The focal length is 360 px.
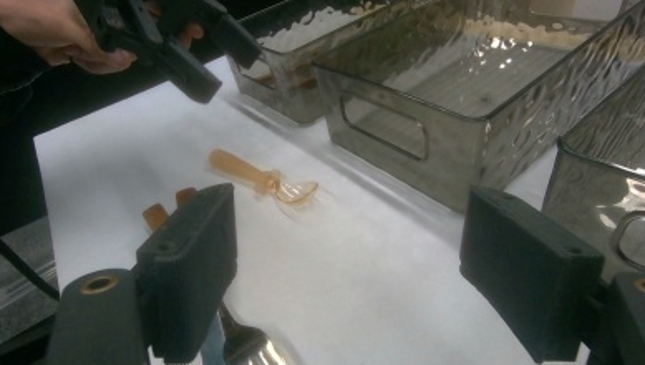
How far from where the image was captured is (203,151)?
363mm

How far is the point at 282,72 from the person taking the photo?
1.079 feet

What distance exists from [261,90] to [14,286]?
4.261 ft

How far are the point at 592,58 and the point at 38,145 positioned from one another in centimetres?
58.1

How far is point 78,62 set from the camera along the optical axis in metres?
0.278

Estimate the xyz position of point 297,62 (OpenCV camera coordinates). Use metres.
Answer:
(-0.022, -0.107, 0.319)

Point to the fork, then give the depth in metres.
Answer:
(251, 357), 0.177 metres

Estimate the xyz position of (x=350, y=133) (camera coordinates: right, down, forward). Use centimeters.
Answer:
(2.3, -4.0, 29.5)

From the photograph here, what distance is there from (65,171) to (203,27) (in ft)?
0.779

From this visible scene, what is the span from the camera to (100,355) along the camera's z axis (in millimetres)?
47

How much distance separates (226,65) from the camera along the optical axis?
20.84 inches

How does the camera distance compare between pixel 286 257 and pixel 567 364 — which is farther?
pixel 286 257

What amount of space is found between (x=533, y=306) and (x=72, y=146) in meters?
0.498

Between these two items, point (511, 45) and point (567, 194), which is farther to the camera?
point (511, 45)

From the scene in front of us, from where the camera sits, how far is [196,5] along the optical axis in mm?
273

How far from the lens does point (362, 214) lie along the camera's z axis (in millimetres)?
258

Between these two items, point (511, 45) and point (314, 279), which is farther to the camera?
point (511, 45)

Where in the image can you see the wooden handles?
[161,213]

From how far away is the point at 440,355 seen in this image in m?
0.177
